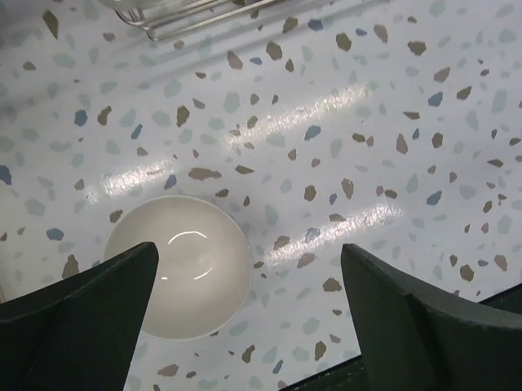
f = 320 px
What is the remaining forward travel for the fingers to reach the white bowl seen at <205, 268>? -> about 0.076 m
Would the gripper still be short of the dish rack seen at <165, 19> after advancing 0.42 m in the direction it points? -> no
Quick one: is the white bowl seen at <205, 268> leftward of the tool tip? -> yes
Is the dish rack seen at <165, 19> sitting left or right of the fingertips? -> left
